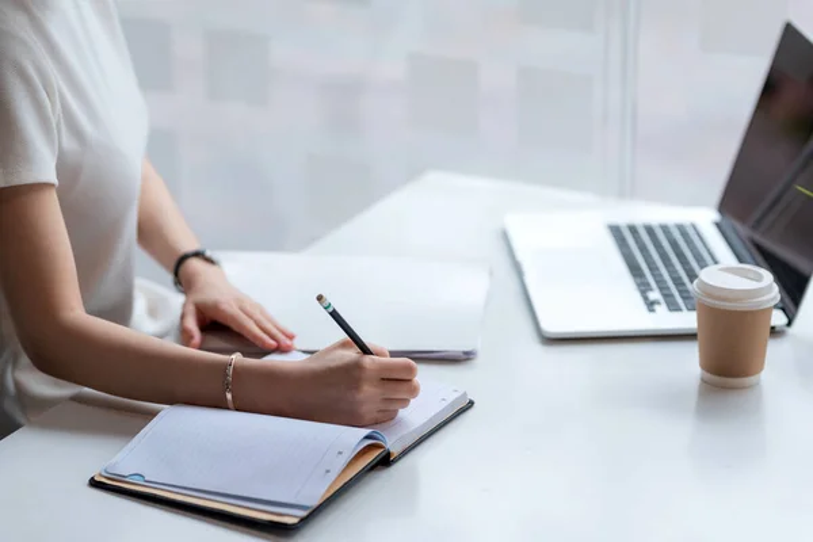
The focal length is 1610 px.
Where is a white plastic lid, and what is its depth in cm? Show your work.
Location: (736, 287)
Edges: (694, 283), (778, 290)
Size in pixels = √((778 - 694)² + (290 - 283)²) = 84 px
Real size ≈ 7.8 cm
Depth = focal length × real size / size in pixels = 1610 × 7.8 / 84 = 149.5 cm
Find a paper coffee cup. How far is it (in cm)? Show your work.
Location: (733, 323)
Edges: (729, 386), (737, 264)
Size in pixels = √((737 - 729)² + (386 - 264)²) = 122 px
Real size ≈ 11.4 cm
Depth = focal length × real size / size in pixels = 1610 × 11.4 / 122 = 150.4 cm
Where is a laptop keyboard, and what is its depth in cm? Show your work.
Location: (663, 262)
Edges: (629, 224), (694, 309)
Size in pixels = √((694 - 629)² + (309 - 224)²) = 107 px
Real size ≈ 12.0 cm
Depth = focal length × real size / size in pixels = 1610 × 12.0 / 107 = 180.6 cm
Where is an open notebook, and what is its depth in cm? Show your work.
Location: (266, 458)
Edges: (90, 483), (472, 404)
Size in pixels = √((472 - 90)² + (483 - 404)²) = 390 px
Real size ≈ 33.0 cm
Depth = focal length × real size / size in pixels = 1610 × 33.0 / 390 = 136.2 cm
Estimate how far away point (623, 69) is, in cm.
241.9
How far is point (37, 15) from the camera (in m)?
1.559
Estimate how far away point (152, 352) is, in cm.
148.7
